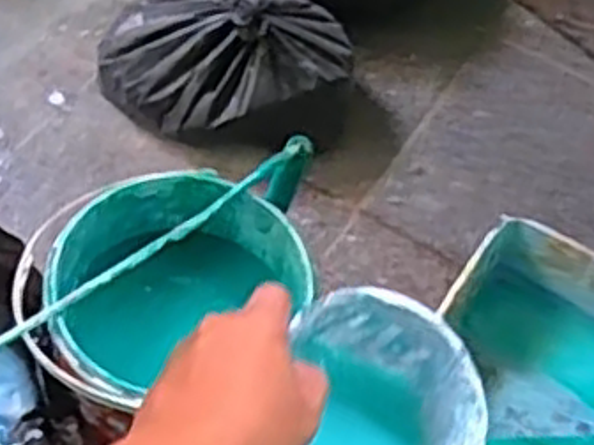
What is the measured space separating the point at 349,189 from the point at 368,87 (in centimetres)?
13.3

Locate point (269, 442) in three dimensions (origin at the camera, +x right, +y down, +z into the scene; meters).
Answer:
(-0.013, 0.096, 0.468)

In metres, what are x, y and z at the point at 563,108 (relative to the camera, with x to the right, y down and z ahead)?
(0.273, -0.119, 1.095)

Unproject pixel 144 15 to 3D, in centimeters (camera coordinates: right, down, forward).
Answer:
(-15.2, -20.6, 102.0)

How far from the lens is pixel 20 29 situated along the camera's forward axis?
1.06 metres

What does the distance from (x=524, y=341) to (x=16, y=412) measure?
1.414 ft

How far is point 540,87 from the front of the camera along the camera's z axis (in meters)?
1.11

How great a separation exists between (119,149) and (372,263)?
0.863 feet

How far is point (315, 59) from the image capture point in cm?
96.6

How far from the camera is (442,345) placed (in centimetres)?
60.9

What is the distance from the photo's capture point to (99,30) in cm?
108.0

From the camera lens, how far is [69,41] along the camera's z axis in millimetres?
1067

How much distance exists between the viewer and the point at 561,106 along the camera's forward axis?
1095 millimetres

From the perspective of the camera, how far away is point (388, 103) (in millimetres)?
1065

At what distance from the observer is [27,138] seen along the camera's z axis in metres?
0.98
